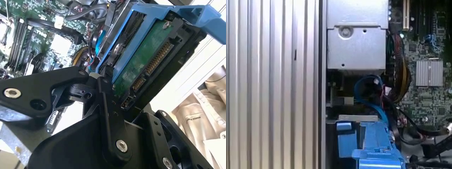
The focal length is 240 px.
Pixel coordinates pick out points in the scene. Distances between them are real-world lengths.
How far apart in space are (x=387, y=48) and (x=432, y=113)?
13.3 cm

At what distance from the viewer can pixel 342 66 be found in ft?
0.847

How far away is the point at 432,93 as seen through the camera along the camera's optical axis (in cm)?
38.9

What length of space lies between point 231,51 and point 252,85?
0.070m

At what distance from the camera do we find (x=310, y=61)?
0.430 meters

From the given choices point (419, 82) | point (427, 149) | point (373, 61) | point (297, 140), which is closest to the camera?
point (427, 149)

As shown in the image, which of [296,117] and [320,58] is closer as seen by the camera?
[320,58]

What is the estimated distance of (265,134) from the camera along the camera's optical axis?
0.430 metres

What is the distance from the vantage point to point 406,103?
1.286 feet

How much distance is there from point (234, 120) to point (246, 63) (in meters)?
0.104

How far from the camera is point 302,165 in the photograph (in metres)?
0.422

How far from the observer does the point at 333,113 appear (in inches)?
11.47

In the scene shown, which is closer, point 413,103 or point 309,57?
point 413,103

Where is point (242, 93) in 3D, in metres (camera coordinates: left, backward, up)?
(0.170, -0.436, -0.017)

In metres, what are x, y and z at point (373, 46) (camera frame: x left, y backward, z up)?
(-0.037, -0.257, 0.040)

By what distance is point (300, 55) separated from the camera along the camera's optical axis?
1.418ft

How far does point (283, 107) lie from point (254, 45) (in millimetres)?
119

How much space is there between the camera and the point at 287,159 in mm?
425

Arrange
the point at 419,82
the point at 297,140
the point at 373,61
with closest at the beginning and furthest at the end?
1. the point at 373,61
2. the point at 419,82
3. the point at 297,140

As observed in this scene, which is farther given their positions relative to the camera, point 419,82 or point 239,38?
point 239,38

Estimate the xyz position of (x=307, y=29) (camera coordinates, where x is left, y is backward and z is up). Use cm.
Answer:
(5.5, -43.4, 9.6)

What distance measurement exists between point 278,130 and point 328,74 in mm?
194

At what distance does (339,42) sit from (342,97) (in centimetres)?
6.7
